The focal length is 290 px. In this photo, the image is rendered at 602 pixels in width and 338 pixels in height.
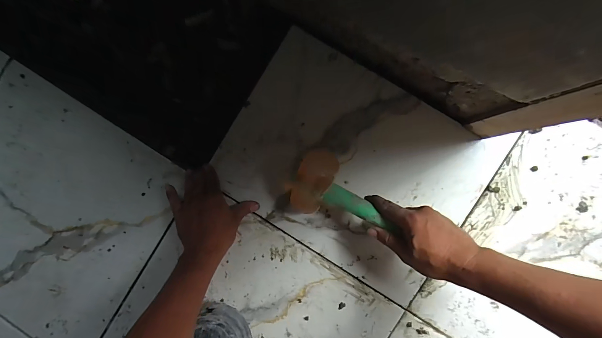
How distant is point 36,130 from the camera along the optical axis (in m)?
0.499

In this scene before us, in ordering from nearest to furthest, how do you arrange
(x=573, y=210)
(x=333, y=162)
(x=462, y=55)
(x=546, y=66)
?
(x=546, y=66)
(x=462, y=55)
(x=333, y=162)
(x=573, y=210)

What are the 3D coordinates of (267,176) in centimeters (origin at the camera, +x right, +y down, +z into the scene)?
(-5.6, 1.2, 47.1)

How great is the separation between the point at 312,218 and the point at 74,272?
431 millimetres

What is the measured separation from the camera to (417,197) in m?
0.456

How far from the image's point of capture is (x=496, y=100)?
0.352m

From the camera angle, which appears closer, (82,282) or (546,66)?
(546,66)

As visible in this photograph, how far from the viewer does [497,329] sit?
1.468ft

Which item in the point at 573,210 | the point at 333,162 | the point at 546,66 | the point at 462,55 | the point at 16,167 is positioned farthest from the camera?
the point at 16,167

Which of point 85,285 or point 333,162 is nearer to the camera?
point 333,162

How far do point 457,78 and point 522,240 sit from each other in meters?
0.291

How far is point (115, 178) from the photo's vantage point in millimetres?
490

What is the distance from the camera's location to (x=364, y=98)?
1.498ft

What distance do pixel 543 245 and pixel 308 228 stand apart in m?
0.367

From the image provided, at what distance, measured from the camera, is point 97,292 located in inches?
19.39

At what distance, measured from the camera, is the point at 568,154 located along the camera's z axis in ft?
1.444

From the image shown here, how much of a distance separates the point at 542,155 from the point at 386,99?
0.255 metres

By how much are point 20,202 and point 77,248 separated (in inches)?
4.80

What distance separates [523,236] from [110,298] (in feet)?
2.252

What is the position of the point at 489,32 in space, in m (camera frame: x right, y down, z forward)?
(0.159, -0.115, 0.241)

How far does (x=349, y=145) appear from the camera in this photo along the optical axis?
0.464m

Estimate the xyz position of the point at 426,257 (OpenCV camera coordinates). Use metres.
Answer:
(0.148, 0.105, 0.336)

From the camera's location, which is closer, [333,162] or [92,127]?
[333,162]
